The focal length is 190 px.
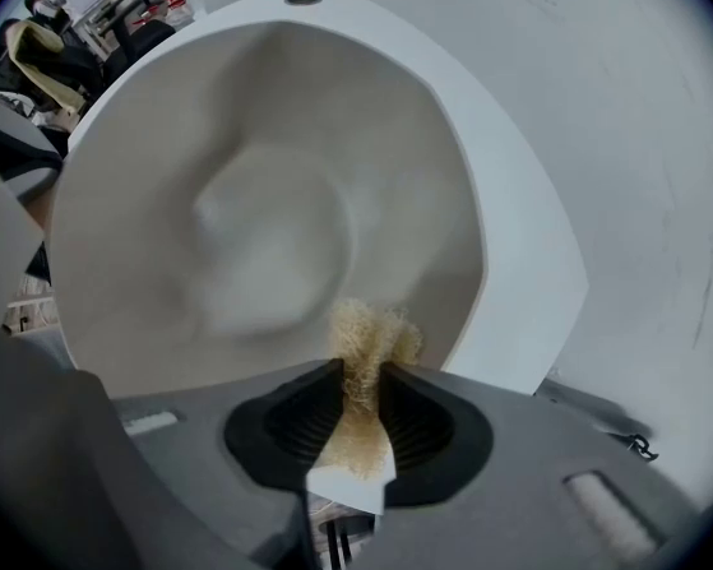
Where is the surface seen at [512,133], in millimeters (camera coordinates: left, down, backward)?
(-245, -229, -198)

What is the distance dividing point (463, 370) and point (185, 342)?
1.013 feet

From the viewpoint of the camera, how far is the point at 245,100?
10.9 cm

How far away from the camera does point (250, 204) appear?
155 mm

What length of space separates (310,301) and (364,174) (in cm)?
12.1

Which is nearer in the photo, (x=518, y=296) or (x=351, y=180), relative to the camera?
(x=351, y=180)

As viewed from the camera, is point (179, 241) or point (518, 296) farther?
point (518, 296)

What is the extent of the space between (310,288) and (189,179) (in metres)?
0.15

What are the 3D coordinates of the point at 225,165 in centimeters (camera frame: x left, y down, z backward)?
(12.5, -11.1, -14.2)

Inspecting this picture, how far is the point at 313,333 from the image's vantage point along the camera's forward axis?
0.557 ft

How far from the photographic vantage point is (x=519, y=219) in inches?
8.30

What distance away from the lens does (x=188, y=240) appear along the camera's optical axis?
0.14m

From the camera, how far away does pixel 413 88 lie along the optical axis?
8.4cm

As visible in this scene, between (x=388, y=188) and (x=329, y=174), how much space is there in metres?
0.06

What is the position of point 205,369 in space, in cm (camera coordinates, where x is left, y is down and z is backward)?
(14.6, 8.5, -15.6)

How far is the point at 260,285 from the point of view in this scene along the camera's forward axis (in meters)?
0.16

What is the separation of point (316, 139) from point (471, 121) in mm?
215

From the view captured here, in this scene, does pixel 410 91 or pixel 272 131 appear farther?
pixel 272 131

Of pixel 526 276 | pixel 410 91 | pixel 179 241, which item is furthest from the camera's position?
pixel 526 276

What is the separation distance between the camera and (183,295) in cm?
14.3

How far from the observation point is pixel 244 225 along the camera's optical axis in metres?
0.15

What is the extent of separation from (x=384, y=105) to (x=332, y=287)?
151 millimetres

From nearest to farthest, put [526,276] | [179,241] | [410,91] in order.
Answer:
[410,91] < [179,241] < [526,276]
